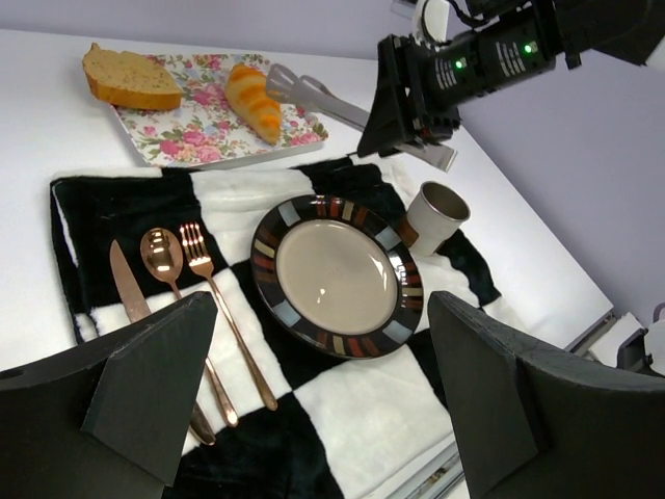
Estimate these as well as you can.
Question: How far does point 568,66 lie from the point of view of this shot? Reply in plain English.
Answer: The z-distance from the camera to point 568,66 is 32.2 centimeters.

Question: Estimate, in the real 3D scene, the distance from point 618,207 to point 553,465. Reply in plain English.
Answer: The direct distance between point 618,207 and point 553,465 works out to 82.6 centimeters.

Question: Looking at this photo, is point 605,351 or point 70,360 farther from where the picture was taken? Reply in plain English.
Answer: Ranking point 605,351 and point 70,360 by depth, the farther comes out as point 605,351.

